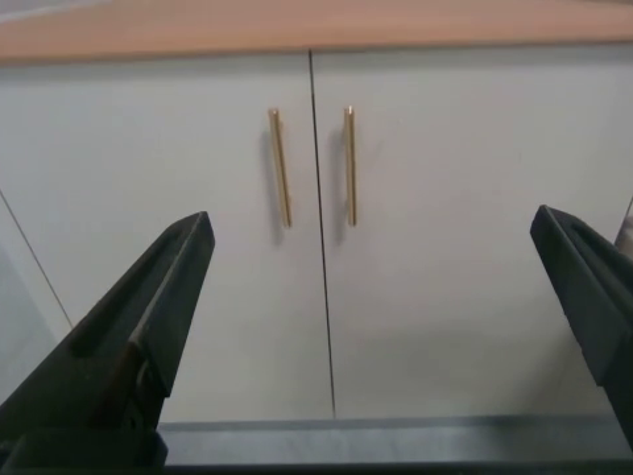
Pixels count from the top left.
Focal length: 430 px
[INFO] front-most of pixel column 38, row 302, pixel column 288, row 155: Pixel column 288, row 155
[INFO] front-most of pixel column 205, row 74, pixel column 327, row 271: Pixel column 205, row 74
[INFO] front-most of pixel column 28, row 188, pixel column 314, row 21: Pixel column 314, row 21
